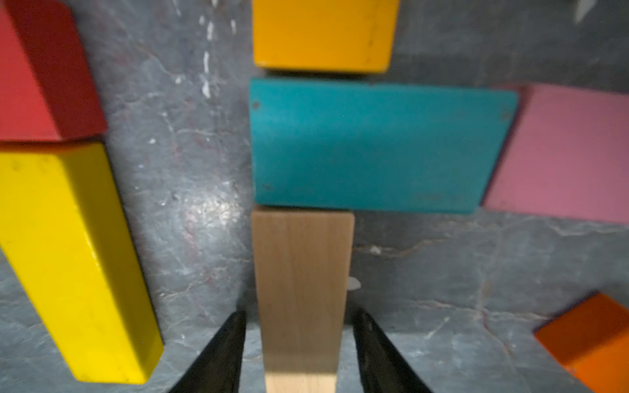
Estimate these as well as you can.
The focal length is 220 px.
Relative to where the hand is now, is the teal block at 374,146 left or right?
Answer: right
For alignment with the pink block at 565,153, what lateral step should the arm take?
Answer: right by 6.3 centimetres
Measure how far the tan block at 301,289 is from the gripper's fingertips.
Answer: 3.1 centimetres
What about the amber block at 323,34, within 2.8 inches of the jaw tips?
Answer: no
